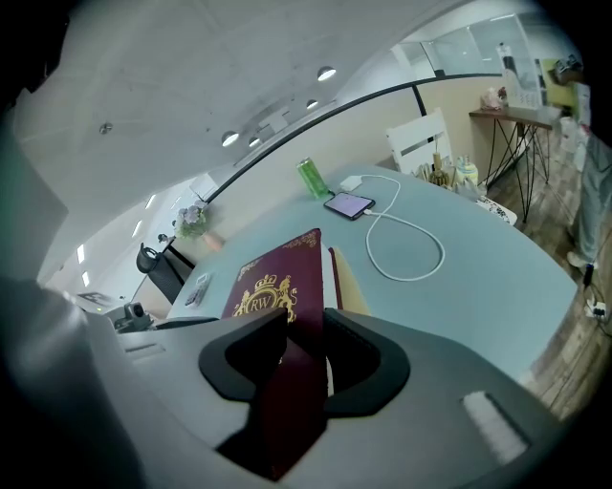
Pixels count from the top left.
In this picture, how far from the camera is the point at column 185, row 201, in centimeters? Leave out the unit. 422.1
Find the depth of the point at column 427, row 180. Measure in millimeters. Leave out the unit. 537
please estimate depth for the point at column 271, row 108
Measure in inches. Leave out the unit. 171.9
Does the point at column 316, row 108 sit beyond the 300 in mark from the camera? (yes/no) no
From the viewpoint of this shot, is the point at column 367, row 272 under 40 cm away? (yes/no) yes
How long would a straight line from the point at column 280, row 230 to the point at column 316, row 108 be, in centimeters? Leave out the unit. 712.1
